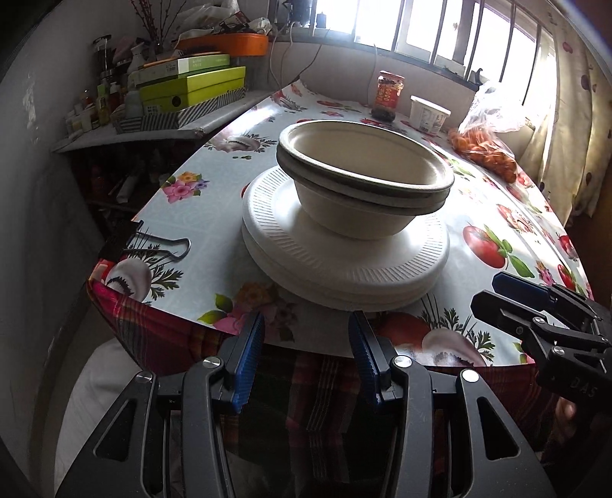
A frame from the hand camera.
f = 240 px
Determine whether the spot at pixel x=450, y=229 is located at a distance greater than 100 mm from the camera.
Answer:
Yes
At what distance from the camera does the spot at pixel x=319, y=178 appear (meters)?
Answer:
0.119 m
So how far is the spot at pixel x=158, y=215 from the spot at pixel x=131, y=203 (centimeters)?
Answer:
61.7 cm
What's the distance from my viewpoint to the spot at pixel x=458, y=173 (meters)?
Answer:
0.351 m
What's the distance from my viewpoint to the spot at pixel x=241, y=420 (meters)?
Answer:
0.128 m
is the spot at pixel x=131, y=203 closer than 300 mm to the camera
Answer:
No
